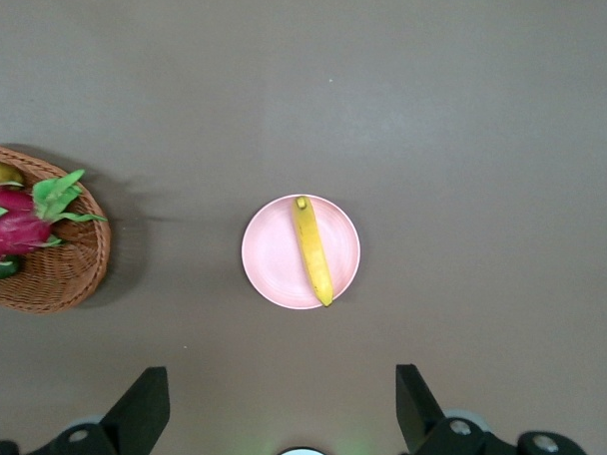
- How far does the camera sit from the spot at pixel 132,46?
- 24 in
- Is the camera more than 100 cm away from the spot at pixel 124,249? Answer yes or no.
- no
